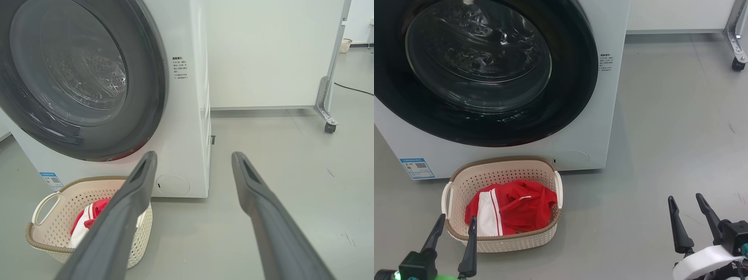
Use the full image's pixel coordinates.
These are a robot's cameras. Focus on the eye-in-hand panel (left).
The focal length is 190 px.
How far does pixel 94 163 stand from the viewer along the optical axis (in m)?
0.57

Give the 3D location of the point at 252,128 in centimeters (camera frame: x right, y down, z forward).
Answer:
(34.8, -6.2, 101.4)

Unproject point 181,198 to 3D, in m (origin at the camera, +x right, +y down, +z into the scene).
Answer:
(-0.018, 0.199, 0.652)

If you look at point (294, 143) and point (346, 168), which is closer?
point (346, 168)

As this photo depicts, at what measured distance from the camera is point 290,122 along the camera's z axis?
3.361 ft

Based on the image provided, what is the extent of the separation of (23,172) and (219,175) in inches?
35.85

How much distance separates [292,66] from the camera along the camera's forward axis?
905mm

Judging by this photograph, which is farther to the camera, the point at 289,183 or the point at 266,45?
the point at 266,45

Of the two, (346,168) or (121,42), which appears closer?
(121,42)

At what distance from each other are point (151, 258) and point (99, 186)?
0.26 meters

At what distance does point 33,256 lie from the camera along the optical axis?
0.53 m

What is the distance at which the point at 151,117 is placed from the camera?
1.346 feet

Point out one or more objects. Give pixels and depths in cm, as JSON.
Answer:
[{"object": "basket", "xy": [54, 217], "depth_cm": 50.6}]

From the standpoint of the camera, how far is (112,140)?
0.47m

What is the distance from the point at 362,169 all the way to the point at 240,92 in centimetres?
61.1

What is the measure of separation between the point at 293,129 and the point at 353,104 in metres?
0.53

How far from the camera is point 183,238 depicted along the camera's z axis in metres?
0.53

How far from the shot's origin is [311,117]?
3.424 ft
